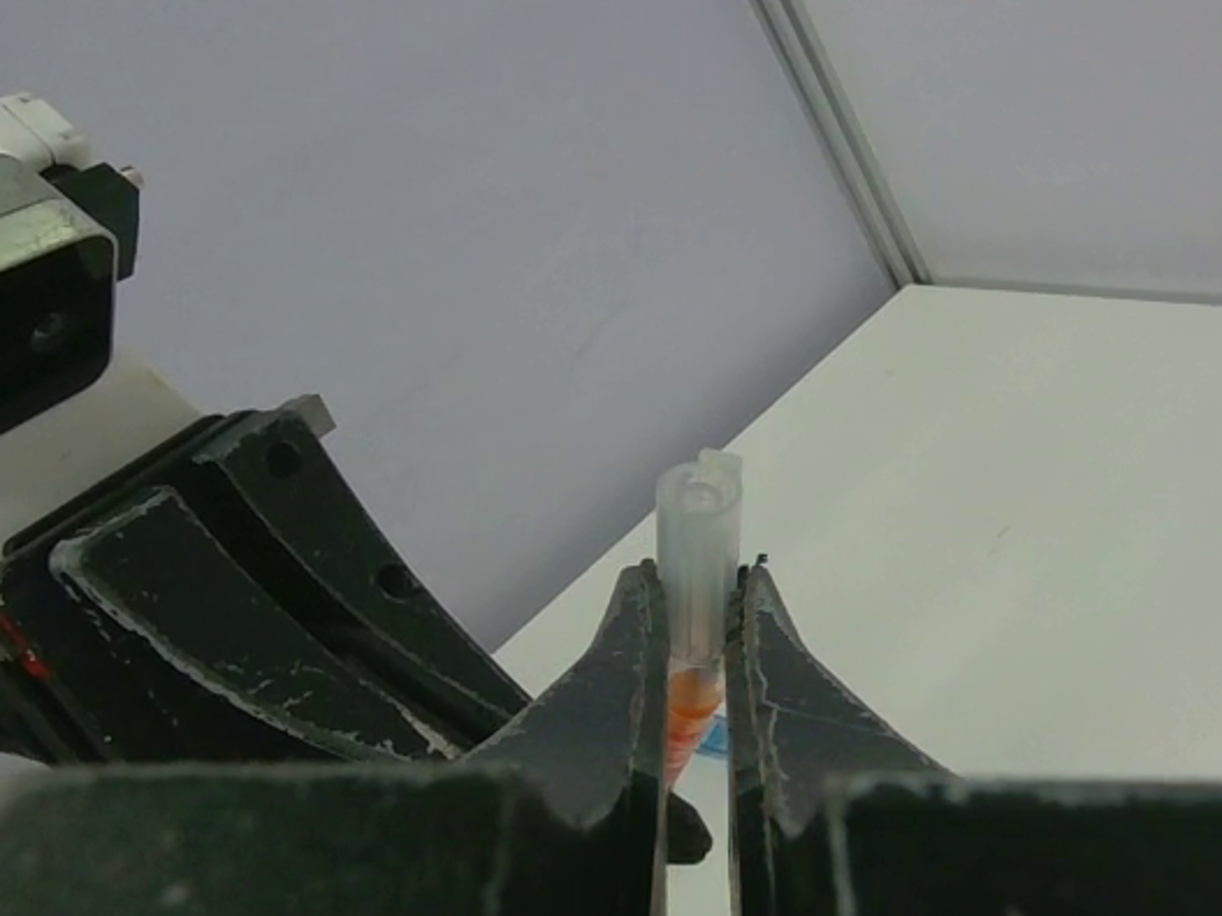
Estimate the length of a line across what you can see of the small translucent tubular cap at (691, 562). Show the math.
Real size ≈ 1.1 cm
Endpoints: (657, 562), (738, 562)
Apparent size = 738 - 657 = 81 px
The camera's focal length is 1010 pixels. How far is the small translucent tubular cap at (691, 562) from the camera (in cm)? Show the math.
Distance from the camera = focal length × real size / apparent size = 1010 × 1.1 / 81 = 13.7 cm
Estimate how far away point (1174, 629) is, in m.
0.51
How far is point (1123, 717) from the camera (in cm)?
48.2
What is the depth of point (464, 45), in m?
0.75
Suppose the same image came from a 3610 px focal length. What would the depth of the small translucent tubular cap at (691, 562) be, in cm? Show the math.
Distance from the camera = focal length × real size / apparent size = 3610 × 1.1 / 81 = 49.0 cm
